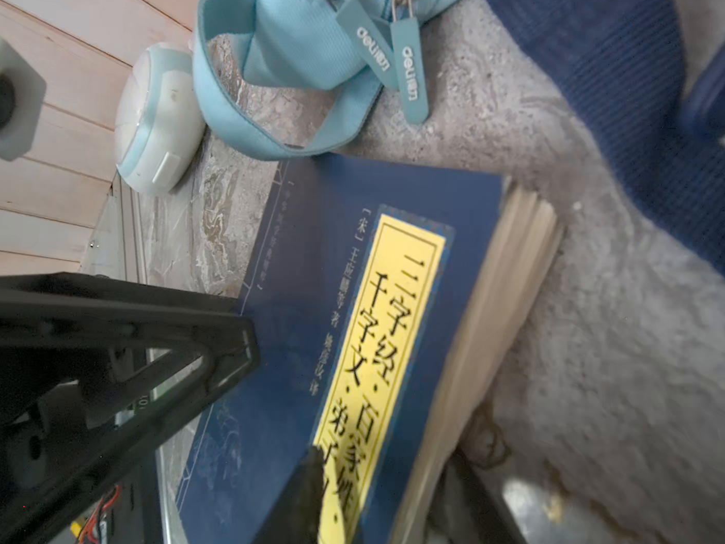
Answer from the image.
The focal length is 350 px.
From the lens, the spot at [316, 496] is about 8.1 centimeters away.
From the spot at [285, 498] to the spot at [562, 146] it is 10.2 centimeters.
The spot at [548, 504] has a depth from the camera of 8.0 centimeters.
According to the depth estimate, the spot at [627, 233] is 7.5 centimeters from the camera.
